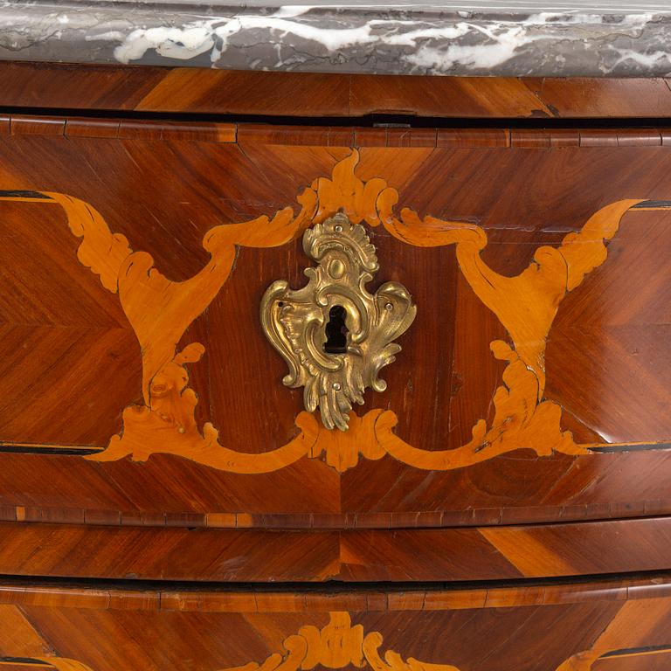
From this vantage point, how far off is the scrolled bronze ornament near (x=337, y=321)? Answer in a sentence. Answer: Seen from the camera, the scrolled bronze ornament near (x=337, y=321) lies at a depth of 23.2 inches.
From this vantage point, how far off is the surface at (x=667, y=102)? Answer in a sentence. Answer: Seen from the camera, the surface at (x=667, y=102) lies at a depth of 22.2 inches.
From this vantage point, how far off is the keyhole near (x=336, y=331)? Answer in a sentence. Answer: Seen from the camera, the keyhole near (x=336, y=331) lies at a depth of 23.1 inches.
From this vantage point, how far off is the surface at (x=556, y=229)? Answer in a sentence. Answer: Seen from the camera, the surface at (x=556, y=229) lies at a depth of 22.4 inches.
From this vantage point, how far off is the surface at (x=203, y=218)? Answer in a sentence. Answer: Seen from the camera, the surface at (x=203, y=218) lies at a depth of 22.2 inches.
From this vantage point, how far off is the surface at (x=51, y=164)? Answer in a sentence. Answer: Seen from the camera, the surface at (x=51, y=164) lies at a depth of 22.0 inches.
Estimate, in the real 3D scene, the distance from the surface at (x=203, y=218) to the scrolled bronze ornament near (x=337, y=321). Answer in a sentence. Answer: The real-world distance between the surface at (x=203, y=218) and the scrolled bronze ornament near (x=337, y=321) is approximately 3.1 inches.
